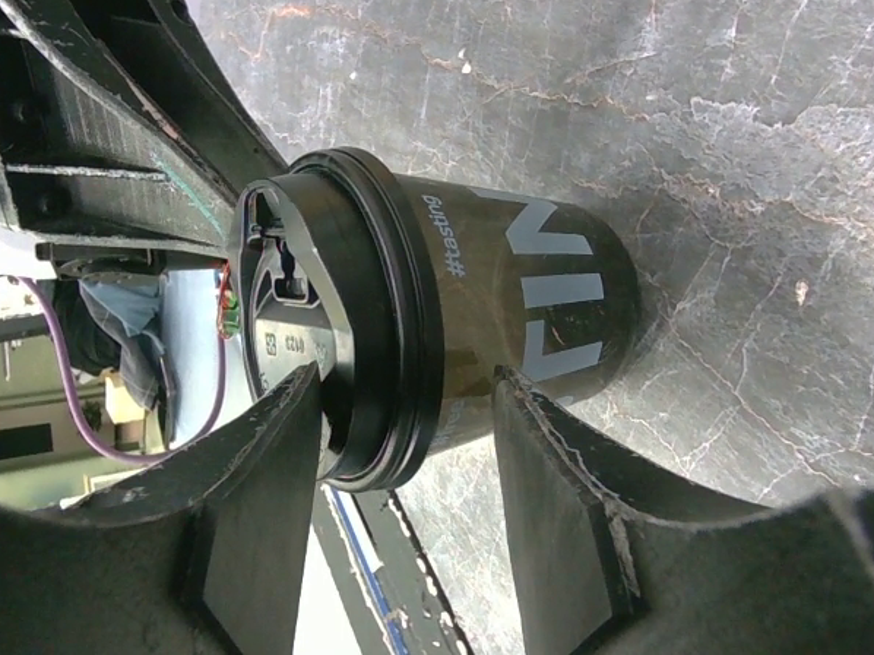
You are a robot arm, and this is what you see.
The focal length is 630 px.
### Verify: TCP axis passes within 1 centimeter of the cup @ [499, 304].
no

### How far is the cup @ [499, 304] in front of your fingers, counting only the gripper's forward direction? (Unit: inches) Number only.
0.5

